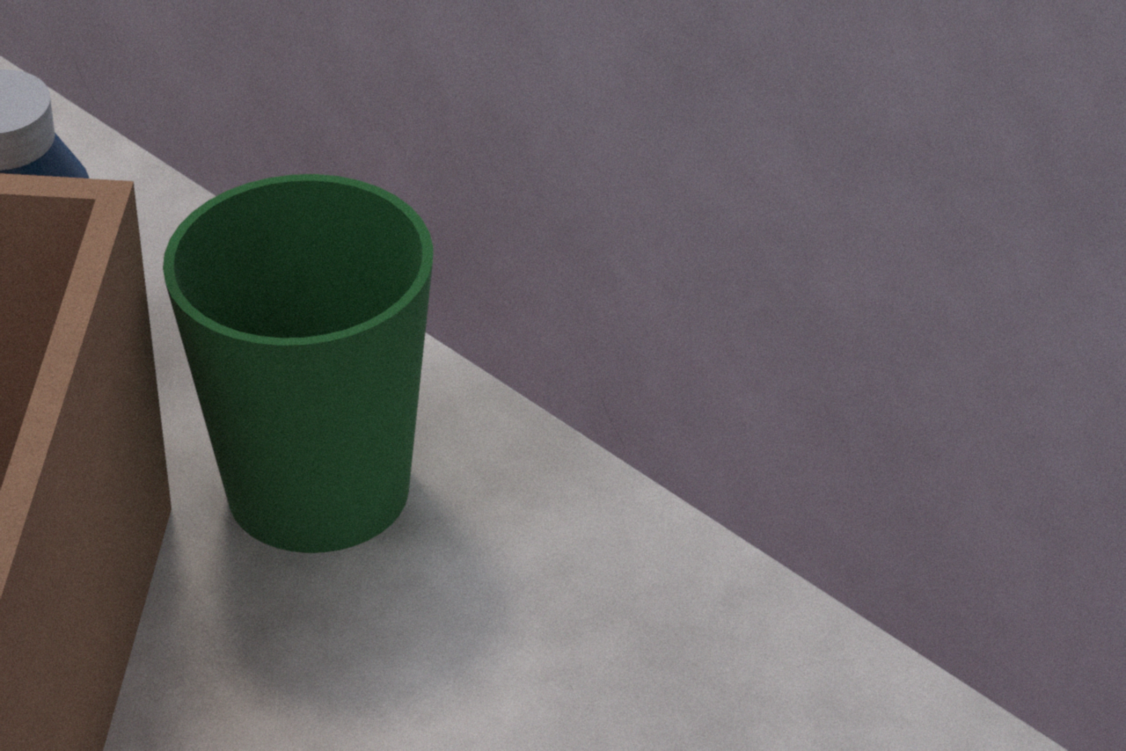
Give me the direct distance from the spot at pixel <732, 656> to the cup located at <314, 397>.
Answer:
About 0.14 m apart.
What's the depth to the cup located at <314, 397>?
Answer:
Roughly 1.22 m from the viewpoint.
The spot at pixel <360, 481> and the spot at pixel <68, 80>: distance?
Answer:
It's about 0.69 m.
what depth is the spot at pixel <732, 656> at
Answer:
The spot at pixel <732, 656> sits about 1.24 m away.
